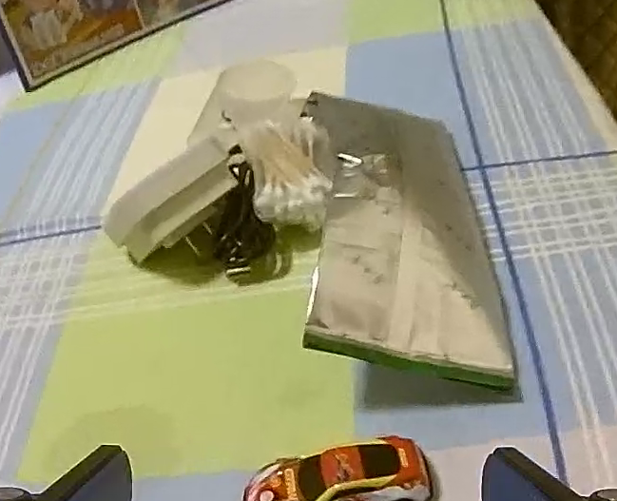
Input: Pixel (x=571, y=46) and pixel (x=518, y=402): which one is nearer to the camera?
Output: pixel (x=518, y=402)
Input: Pixel (x=222, y=148) and pixel (x=96, y=433): which one is nearer to the camera?
Output: pixel (x=96, y=433)
Input: Pixel (x=117, y=131) and pixel (x=217, y=281): which one is nearer to the camera?
Output: pixel (x=217, y=281)
Input: How far does pixel (x=264, y=324) lie from the point of view of this shot (inches)?
Output: 12.8 inches
Input: What is the Euclidean distance between pixel (x=518, y=402) and pixel (x=217, y=281) (inches)?
Output: 6.3 inches
